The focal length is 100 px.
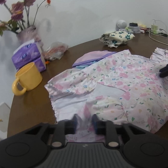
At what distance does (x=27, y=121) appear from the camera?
0.713 feet

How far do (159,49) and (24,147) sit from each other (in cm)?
51.7

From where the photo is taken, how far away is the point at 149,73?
24.5cm

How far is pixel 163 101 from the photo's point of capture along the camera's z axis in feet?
0.517

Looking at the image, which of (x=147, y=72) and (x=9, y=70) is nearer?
(x=147, y=72)

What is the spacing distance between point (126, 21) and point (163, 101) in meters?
0.830

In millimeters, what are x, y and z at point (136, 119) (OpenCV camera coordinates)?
(90, 58, 138)

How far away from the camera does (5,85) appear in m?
0.570

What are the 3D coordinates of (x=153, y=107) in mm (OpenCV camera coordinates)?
(135, 41, 146)

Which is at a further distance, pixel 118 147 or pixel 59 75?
pixel 59 75

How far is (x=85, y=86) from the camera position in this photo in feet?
0.778

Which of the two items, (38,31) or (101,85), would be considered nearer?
(101,85)

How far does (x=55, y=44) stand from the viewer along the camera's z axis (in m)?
0.521

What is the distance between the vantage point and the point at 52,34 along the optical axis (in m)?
0.563

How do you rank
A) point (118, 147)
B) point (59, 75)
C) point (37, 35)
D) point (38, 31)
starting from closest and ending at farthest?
1. point (118, 147)
2. point (59, 75)
3. point (37, 35)
4. point (38, 31)

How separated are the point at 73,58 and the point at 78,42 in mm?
280

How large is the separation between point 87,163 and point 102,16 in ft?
2.670

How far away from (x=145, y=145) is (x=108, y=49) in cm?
46.8

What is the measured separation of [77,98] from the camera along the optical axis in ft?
0.732

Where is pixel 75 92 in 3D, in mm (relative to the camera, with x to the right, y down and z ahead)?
(-19, 19, 221)

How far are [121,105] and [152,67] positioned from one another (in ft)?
0.683

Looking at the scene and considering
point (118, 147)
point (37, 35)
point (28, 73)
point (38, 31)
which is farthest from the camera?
point (38, 31)

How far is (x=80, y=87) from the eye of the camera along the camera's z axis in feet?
0.760
